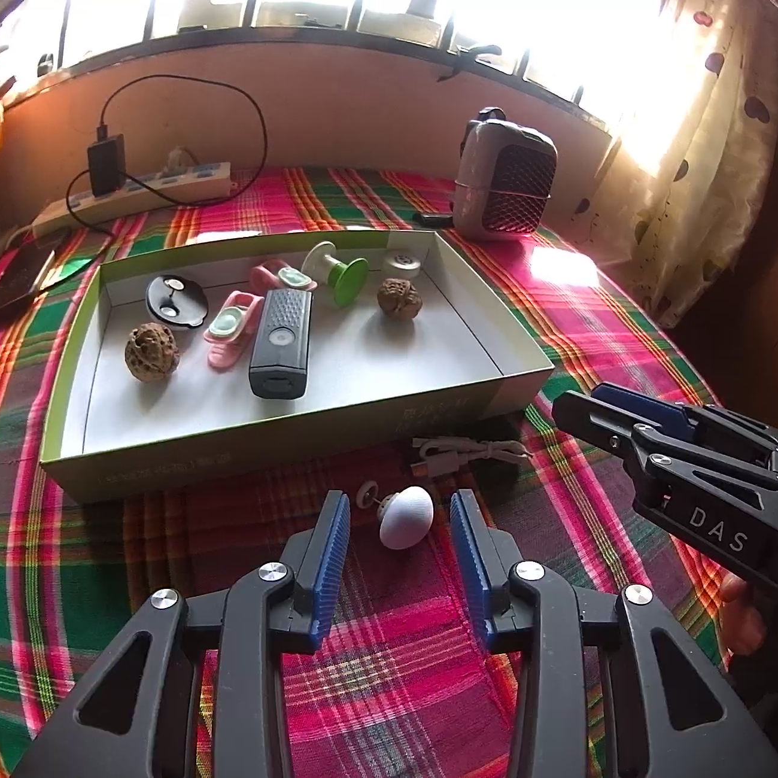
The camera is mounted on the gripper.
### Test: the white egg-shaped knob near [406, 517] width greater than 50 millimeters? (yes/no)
No

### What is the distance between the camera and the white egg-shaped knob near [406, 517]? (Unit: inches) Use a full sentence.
The white egg-shaped knob near [406, 517] sits 5.1 inches from the camera.

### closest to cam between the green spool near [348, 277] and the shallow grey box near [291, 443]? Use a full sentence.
Comparing the green spool near [348, 277] with the shallow grey box near [291, 443], the nearer to the camera is the shallow grey box.

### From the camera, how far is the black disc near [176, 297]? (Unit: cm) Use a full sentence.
Relative to the camera, the black disc near [176, 297] sits at a depth of 18.1 centimeters.

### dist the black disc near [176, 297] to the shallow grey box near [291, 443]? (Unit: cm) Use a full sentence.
A string stretched from the black disc near [176, 297] to the shallow grey box near [291, 443] would measure 12.5 centimeters.

